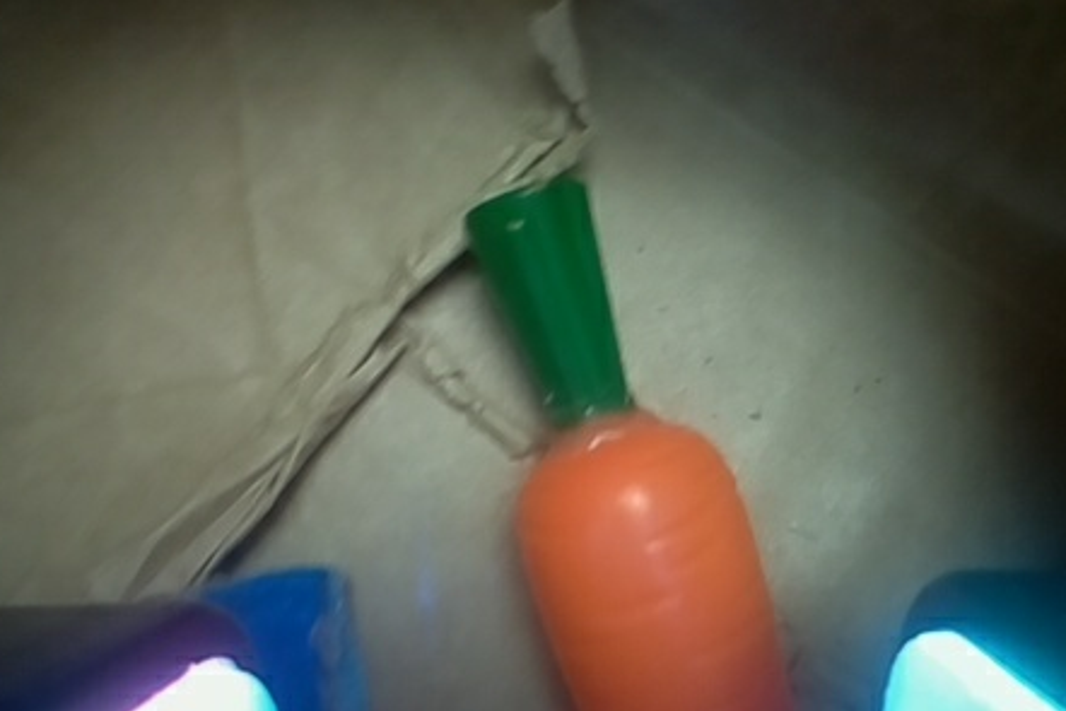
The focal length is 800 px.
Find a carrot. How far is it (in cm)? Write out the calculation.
Position in the image: (637, 545)
Edges: (536, 600), (753, 544)
Size in the image = sqrt((753 - 536)**2 + (600 - 544)**2) = 224 px
Real size ~ 2.8 cm
Distance from the camera = focal length * real size / size in the image = 800 * 2.8 / 224 = 10.0 cm
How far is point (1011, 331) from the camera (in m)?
0.120
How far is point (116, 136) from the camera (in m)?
0.124
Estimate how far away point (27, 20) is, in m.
0.126
